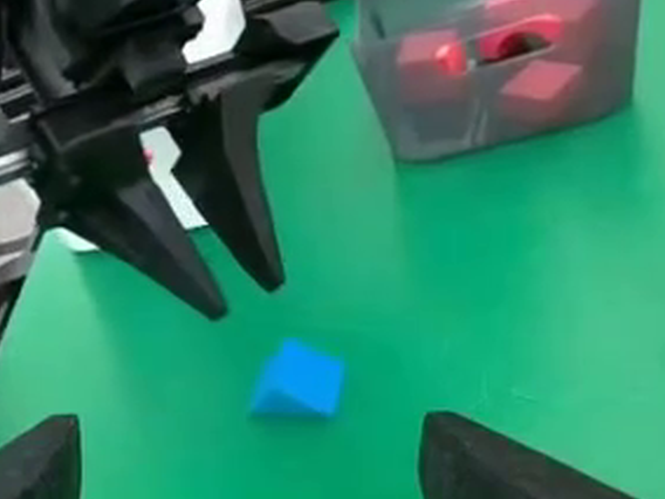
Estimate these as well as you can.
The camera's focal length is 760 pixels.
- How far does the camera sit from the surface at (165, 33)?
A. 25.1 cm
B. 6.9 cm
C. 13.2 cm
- A
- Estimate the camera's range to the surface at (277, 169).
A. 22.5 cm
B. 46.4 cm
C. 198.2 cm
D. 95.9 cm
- B
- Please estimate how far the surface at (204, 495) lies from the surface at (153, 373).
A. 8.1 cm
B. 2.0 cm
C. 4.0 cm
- A
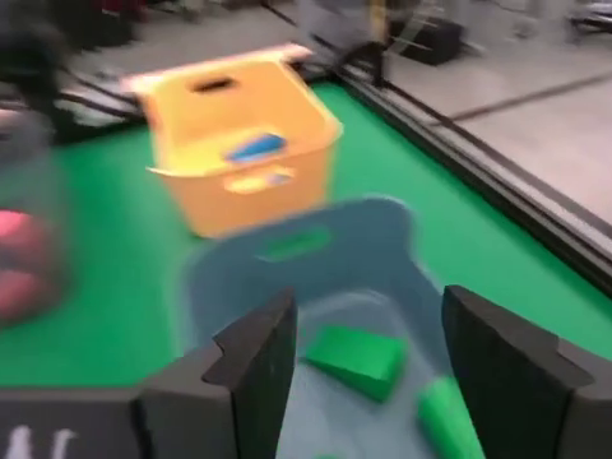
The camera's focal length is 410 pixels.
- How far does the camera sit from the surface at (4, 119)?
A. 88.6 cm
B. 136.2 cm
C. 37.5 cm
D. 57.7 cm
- C
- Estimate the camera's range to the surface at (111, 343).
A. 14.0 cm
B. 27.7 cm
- B
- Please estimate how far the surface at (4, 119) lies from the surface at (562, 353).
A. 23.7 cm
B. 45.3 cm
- B
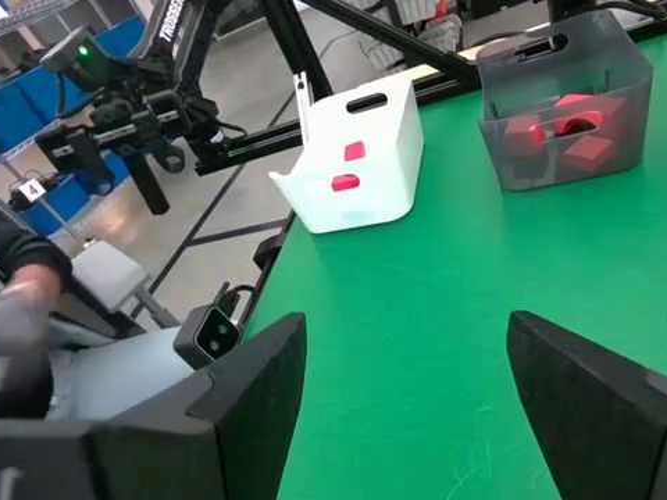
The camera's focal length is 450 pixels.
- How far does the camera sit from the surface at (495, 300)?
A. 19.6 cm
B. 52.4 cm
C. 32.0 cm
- C
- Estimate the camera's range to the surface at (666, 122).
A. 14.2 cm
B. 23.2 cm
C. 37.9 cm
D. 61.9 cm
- C
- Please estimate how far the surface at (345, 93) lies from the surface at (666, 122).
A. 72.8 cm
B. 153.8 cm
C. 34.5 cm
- C
